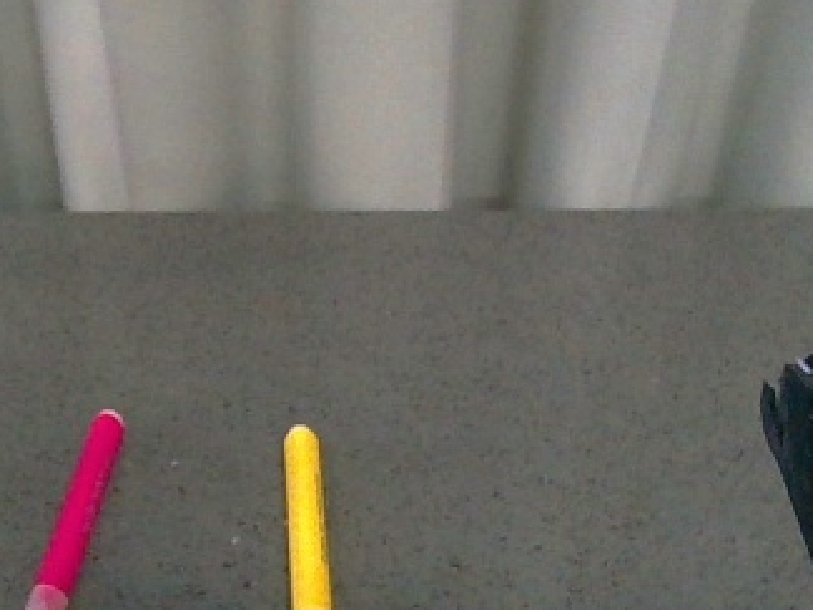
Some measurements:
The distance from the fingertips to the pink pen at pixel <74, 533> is 35 cm.
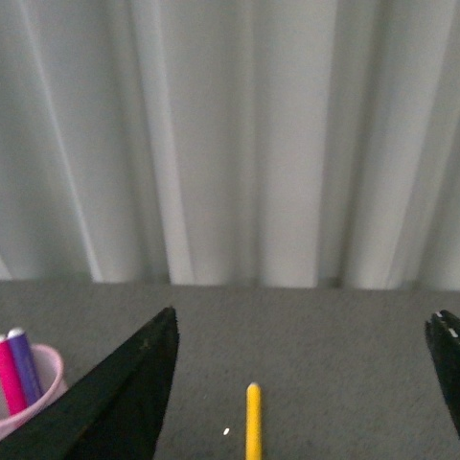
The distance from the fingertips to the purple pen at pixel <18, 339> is 38 cm.
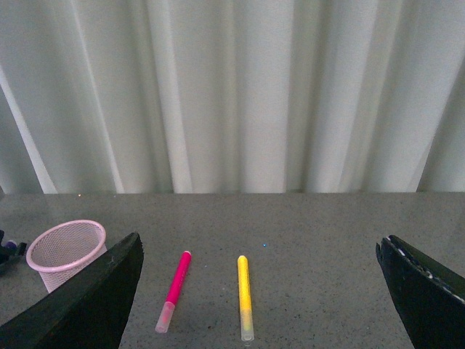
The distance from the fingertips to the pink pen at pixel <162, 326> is 32 cm.
